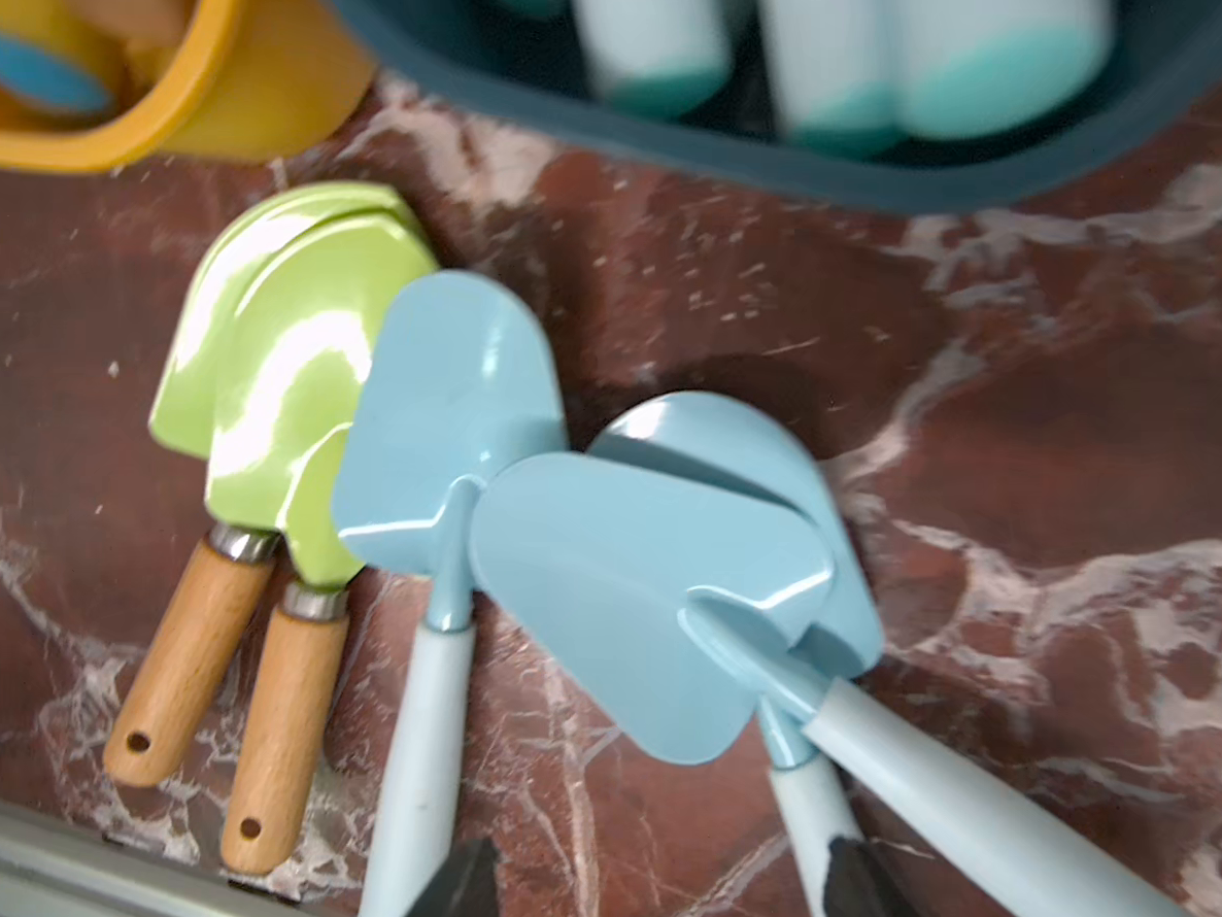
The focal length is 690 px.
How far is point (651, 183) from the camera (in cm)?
18.0
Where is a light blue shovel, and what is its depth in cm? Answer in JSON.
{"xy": [463, 401], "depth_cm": 18.3}
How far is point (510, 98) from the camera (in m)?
0.12
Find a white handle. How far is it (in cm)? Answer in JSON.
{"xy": [421, 766], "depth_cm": 21.1}
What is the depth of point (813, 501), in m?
0.17
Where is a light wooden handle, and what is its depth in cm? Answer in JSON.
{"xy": [222, 585], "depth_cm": 21.4}
